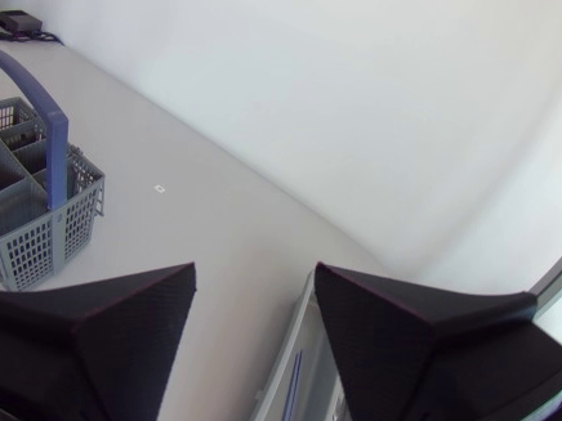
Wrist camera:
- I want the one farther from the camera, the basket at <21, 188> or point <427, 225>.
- point <427, 225>
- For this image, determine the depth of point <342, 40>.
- about 0.555 metres
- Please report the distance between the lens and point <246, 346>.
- about 0.360 metres
